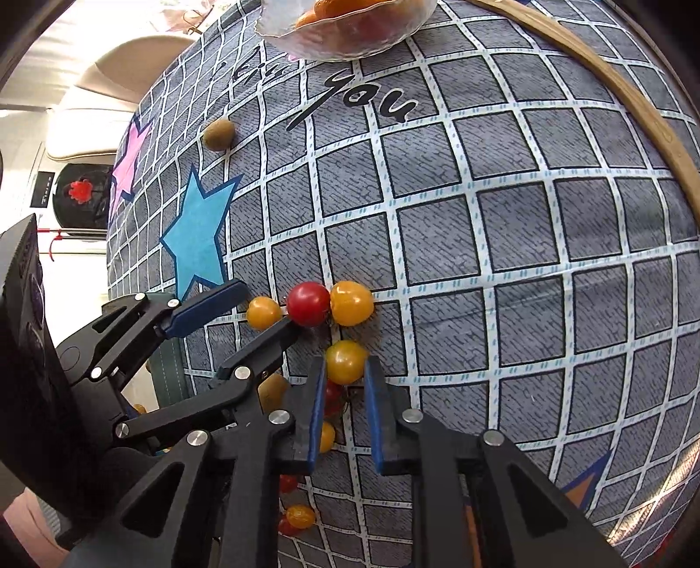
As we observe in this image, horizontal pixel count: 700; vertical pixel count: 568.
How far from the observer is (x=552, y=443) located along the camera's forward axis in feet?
0.29

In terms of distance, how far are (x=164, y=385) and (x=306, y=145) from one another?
22.2cm

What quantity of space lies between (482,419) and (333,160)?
0.499ft

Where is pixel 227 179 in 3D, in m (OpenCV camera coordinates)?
(-0.087, -0.089, 0.174)

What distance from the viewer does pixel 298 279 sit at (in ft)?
0.48

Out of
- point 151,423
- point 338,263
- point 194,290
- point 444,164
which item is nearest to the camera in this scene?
point 151,423

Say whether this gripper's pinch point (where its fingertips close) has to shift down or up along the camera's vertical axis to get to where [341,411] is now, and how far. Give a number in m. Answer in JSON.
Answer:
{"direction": "down", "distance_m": 0.026}

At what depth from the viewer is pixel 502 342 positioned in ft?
0.34

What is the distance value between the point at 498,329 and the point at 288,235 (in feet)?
0.39

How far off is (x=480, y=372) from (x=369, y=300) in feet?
0.20

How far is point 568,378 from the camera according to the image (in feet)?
0.28

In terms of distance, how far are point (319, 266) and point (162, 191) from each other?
0.733 ft

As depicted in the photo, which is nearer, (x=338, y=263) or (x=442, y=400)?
(x=442, y=400)

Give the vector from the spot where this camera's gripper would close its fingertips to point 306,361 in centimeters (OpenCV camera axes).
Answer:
(-2.2, -0.1, 1.8)

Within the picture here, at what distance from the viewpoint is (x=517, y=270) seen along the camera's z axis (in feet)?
0.32

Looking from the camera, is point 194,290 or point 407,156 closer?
point 407,156

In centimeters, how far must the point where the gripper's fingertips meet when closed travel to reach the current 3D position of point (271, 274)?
7.2

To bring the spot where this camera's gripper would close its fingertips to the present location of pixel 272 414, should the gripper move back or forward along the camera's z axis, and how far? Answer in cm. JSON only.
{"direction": "back", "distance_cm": 5.2}

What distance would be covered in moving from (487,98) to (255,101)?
0.533ft

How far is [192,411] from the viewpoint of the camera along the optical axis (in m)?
0.09

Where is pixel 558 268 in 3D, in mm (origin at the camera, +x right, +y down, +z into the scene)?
(92, -13, 88)

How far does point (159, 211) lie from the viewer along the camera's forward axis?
9.05 inches

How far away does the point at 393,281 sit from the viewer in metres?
0.12

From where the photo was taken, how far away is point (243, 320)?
0.17m

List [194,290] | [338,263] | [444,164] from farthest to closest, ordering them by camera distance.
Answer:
[194,290], [338,263], [444,164]

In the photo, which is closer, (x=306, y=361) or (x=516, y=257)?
(x=516, y=257)

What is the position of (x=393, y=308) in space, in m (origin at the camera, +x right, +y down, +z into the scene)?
(0.023, 0.005, 0.124)
